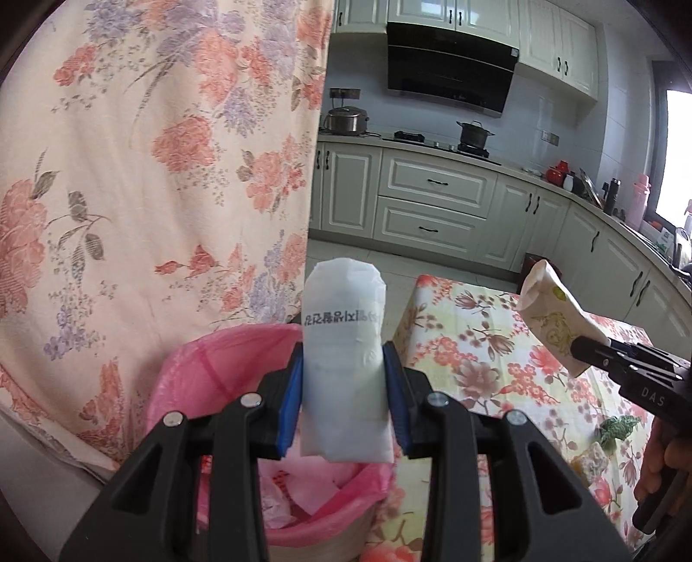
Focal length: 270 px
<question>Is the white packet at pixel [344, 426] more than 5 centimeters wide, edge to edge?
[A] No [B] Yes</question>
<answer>[A] No</answer>
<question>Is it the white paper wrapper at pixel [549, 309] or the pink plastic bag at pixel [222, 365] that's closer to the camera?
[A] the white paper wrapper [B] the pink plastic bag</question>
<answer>[A] the white paper wrapper</answer>
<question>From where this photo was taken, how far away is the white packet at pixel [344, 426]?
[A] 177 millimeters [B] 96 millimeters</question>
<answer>[B] 96 millimeters</answer>
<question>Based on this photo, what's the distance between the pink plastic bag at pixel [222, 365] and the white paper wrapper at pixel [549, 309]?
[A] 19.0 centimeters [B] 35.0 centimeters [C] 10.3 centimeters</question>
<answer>[B] 35.0 centimeters</answer>
